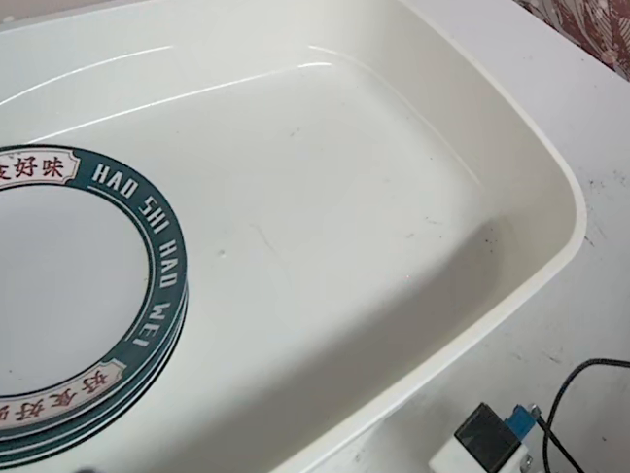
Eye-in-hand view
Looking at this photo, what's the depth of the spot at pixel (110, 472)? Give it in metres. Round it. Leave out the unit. 0.41
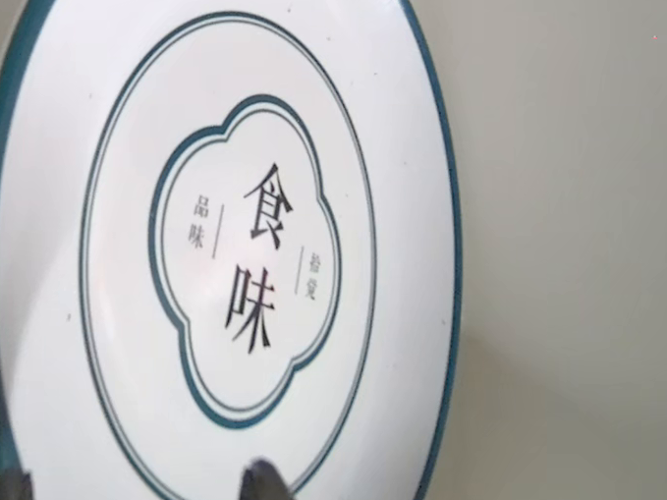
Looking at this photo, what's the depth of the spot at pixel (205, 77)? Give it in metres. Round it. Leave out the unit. 0.15
